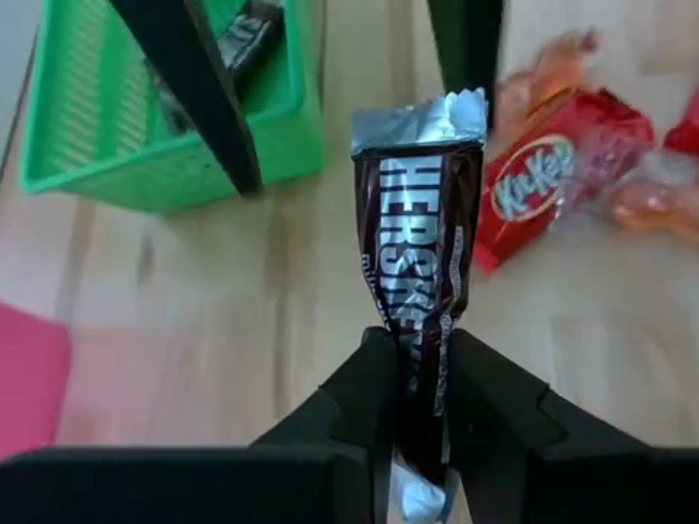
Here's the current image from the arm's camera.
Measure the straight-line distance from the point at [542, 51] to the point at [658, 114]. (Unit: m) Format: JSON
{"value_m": 0.050}

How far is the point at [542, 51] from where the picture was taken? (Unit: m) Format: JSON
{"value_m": 0.181}

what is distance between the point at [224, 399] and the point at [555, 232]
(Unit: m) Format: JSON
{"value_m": 0.141}

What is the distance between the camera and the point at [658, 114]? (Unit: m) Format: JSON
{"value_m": 0.169}

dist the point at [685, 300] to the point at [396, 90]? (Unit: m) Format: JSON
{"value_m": 0.140}

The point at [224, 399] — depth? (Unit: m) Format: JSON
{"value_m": 0.187}

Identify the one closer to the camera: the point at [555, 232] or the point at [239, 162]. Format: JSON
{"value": "point at [239, 162]"}

